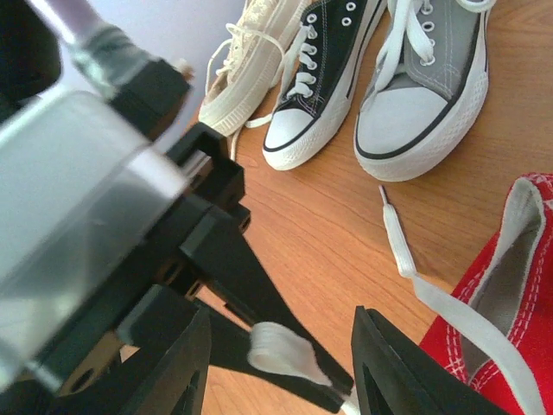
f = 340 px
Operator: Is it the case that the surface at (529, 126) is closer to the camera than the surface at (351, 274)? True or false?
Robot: True.
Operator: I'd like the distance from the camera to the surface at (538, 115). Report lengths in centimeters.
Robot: Around 20.1 cm.
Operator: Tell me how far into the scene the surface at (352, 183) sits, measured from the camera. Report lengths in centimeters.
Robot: Around 28.9 cm.
